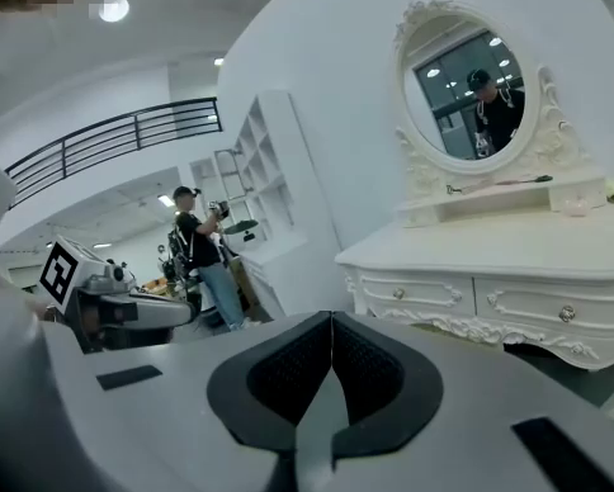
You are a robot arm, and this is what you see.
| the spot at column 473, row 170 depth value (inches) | 18.8 |
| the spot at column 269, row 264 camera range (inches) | 48.0 |
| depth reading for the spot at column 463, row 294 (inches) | 14.3 |
